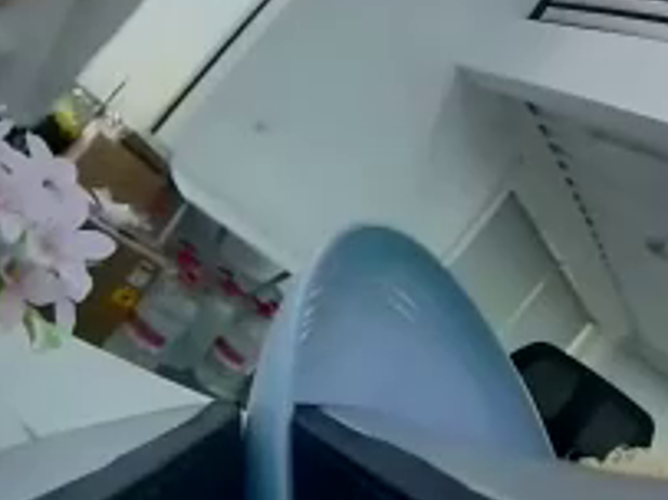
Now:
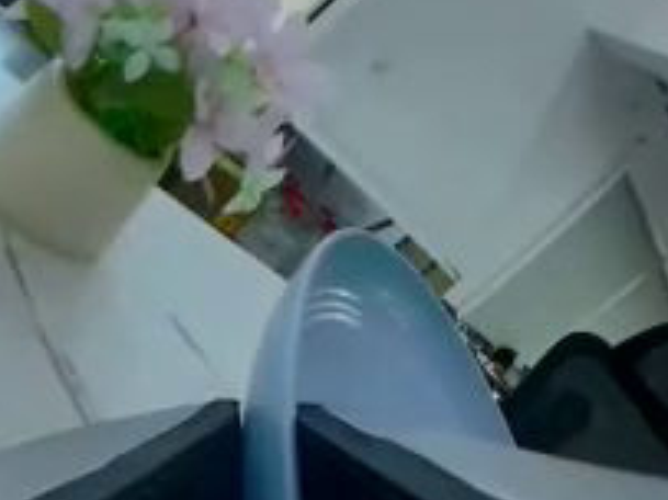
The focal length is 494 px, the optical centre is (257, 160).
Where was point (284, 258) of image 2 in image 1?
[188, 323]
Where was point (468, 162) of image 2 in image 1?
[359, 204]
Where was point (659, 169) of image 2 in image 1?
[542, 183]
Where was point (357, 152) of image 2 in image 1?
[247, 210]
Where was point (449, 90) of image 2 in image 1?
[331, 139]
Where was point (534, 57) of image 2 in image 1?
[409, 98]
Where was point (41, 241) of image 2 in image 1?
out of view
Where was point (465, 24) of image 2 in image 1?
[339, 76]
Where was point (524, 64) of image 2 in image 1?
[400, 105]
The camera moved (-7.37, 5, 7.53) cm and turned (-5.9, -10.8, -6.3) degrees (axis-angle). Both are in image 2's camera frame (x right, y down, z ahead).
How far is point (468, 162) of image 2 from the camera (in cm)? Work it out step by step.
Same point in image 1: (359, 204)
Lens distortion: too large to triangulate
Estimated depth ≈ 274.6 cm
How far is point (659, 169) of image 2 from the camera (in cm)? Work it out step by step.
Same point in image 1: (542, 183)
Lens distortion: too large to triangulate
Estimated depth ≈ 302.9 cm
